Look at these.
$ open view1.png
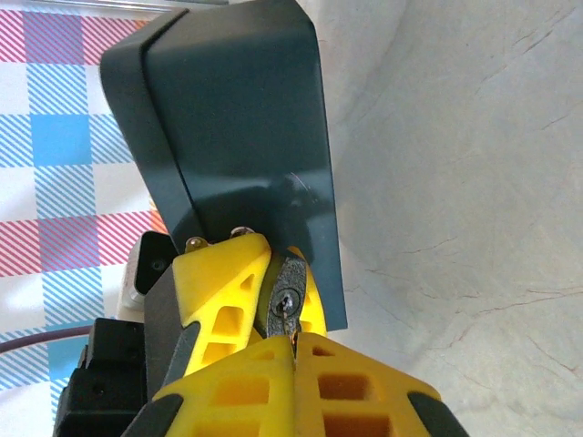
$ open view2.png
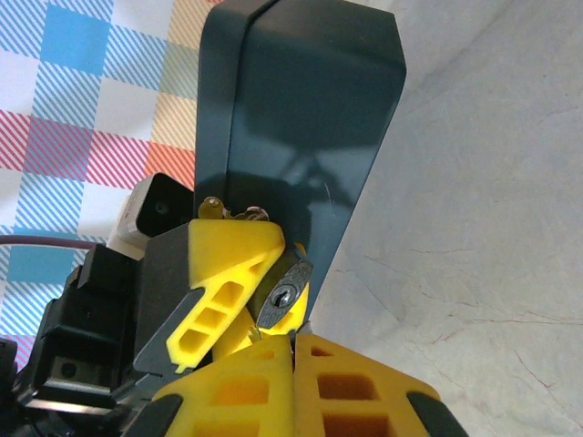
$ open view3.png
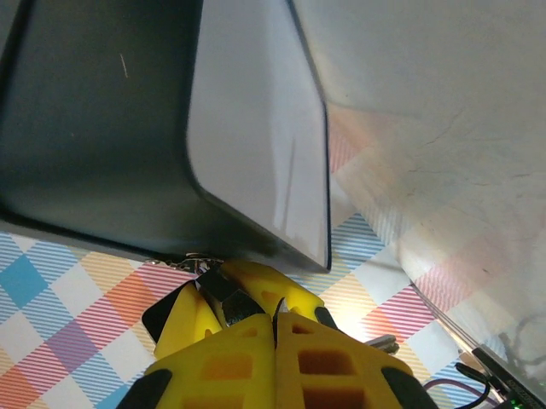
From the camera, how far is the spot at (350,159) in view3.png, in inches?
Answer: The spot at (350,159) in view3.png sits 12.6 inches from the camera.
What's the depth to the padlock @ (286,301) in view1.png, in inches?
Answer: The camera is separated from the padlock @ (286,301) in view1.png by 4.9 inches.
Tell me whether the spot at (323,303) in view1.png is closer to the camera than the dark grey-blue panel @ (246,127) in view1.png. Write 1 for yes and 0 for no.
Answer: 0
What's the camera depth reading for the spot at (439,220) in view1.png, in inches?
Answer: The range from the camera to the spot at (439,220) in view1.png is 6.6 inches.
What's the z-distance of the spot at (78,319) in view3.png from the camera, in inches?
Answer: The spot at (78,319) in view3.png lies at roughly 27.3 inches from the camera.
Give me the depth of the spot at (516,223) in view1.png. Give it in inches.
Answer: Looking through the camera, the spot at (516,223) in view1.png is about 5.1 inches away.
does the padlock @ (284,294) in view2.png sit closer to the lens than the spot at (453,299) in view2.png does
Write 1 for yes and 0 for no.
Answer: 1
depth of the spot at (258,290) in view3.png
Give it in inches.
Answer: The camera sees the spot at (258,290) in view3.png at a depth of 4.9 inches.
